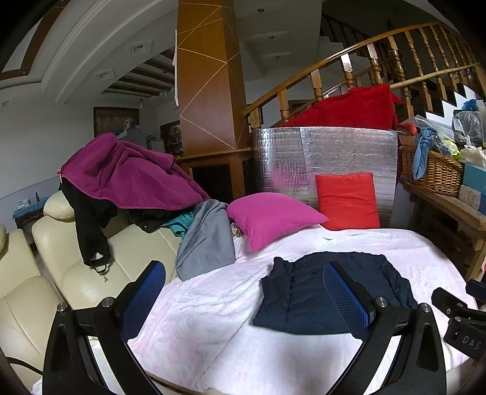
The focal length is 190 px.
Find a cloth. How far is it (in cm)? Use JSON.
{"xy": [206, 249], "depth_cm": 77.2}
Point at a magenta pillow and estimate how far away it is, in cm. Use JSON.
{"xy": [265, 215], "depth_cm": 77.9}
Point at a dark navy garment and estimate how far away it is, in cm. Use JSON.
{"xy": [297, 305], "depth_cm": 42.0}
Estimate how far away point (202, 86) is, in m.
0.96
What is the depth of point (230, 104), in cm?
97.0
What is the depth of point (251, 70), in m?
3.37
